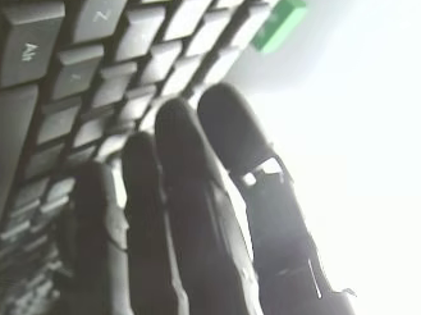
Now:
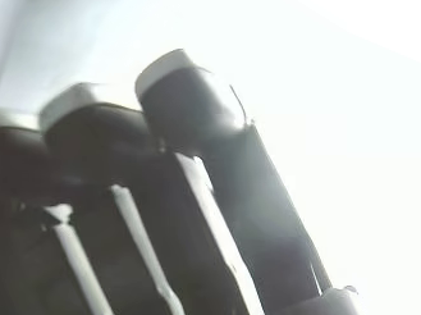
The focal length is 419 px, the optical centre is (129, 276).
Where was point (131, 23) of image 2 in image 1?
[288, 133]
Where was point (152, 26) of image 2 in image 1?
[309, 137]
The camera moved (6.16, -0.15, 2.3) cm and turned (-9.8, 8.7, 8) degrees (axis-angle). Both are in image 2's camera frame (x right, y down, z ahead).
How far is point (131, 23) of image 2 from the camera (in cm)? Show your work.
Same point in image 1: (288, 133)
Lens distortion: small
Corrected for the turn = (288, 133) rotated by (9.8, -8.7, -8) degrees = (201, 38)
Parallax in x = 201 - 131 = 70 px
Pixels from centre = 201 - 129 = 72 px
Depth = (focal length · move right - pixels from centre · move ahead) / parallax = (419 · 6.16 - 72 · 2.3) / 70 = (2581.04 - 165.6) / 70 = 2415.44 / 70 = 34.5 cm
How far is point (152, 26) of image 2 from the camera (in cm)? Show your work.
Same point in image 1: (309, 137)
Lens distortion: small
Corrected for the turn = (309, 137) rotated by (9.8, -8.7, -8) degrees = (222, 41)
Parallax in x = 222 - 152 = 70 px
Pixels from centre = 222 - 129 = 93 px
Depth = (focal length · move right - pixels from centre · move ahead) / parallax = (419 · 6.16 - 93 · 2.3) / 70 = (2581.04 - 213.9) / 70 = 2367.14 / 70 = 33.8 cm
